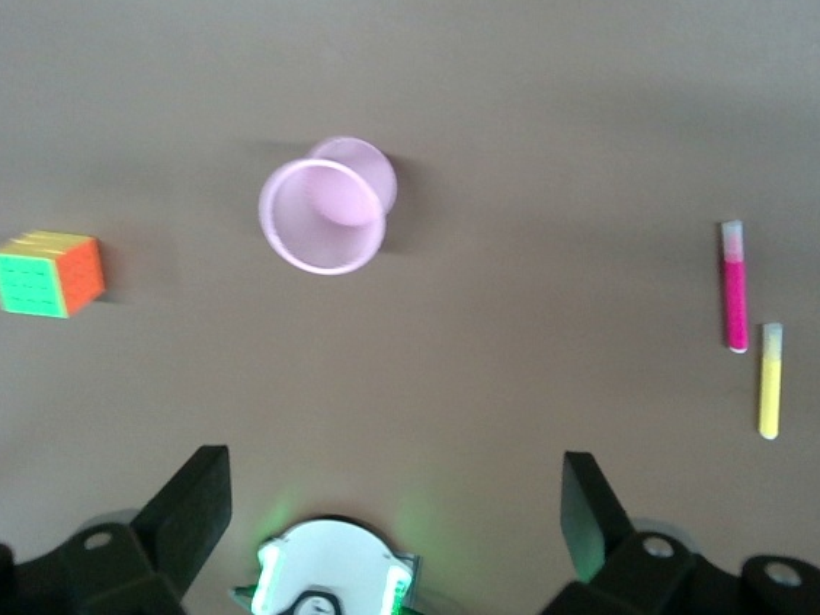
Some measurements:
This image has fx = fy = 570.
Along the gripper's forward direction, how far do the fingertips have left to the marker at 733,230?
12.9 inches
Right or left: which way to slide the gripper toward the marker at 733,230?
right
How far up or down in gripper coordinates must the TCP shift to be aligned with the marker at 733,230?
2.8 inches up
